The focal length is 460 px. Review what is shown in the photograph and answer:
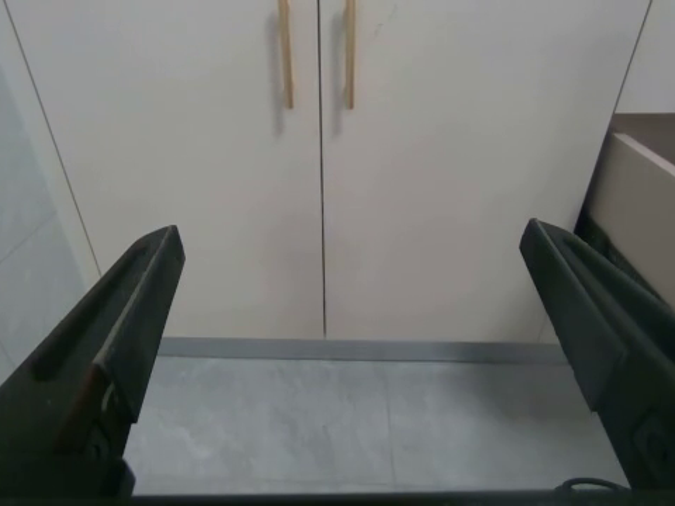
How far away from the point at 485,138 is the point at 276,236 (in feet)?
1.18

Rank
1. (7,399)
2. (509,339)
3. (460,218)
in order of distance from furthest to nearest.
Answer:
(509,339) > (460,218) > (7,399)

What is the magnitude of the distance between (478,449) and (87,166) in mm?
828

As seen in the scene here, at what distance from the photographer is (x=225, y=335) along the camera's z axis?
888mm

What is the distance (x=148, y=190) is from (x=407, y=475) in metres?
0.65

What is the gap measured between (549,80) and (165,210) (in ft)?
1.97

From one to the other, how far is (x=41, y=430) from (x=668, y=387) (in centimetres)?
9.8

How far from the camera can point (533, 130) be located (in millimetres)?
655

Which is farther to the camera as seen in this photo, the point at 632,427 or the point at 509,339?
the point at 509,339

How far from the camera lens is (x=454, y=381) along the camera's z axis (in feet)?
3.12

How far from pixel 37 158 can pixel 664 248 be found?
88.8cm

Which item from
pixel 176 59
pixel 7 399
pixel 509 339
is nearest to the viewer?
pixel 7 399

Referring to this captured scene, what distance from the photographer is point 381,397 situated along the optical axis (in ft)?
3.02

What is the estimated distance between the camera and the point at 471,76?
2.020ft

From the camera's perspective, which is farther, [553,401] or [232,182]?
[553,401]

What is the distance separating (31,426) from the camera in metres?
0.07

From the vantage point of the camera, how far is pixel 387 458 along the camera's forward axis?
32.20 inches

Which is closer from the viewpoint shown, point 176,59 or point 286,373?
point 176,59

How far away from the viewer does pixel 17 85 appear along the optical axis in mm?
624

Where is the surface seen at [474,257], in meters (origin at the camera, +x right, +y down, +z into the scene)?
(0.232, 0.009, 0.780)

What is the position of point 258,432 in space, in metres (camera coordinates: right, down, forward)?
(-0.150, 0.341, 0.853)

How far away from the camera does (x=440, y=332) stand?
88.2 cm

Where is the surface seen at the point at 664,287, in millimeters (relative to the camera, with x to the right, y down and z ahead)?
(408, 43, 574)
